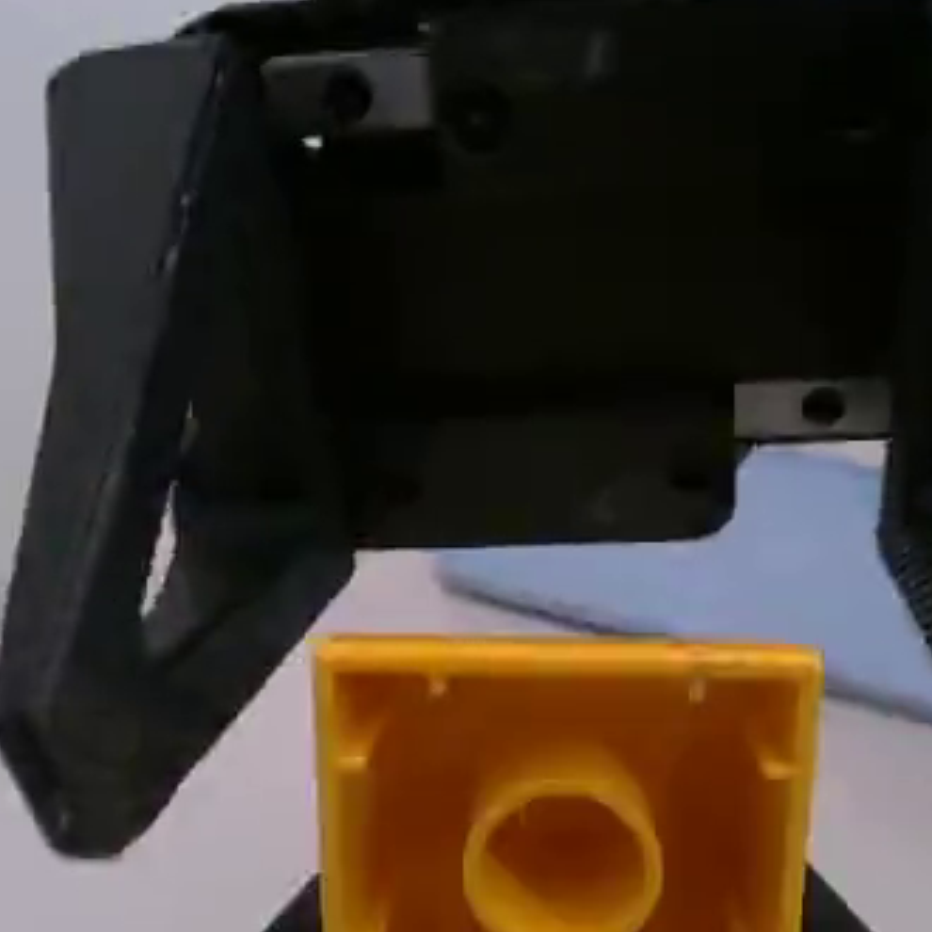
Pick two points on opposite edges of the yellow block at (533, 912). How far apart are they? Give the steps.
Physical size: about 3.2 cm
Edge pixels: (323, 912), (800, 912)
Apparent size = 800 - 323 = 477 px
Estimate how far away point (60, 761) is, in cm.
7.0
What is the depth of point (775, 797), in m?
0.073
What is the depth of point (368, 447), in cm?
14.6
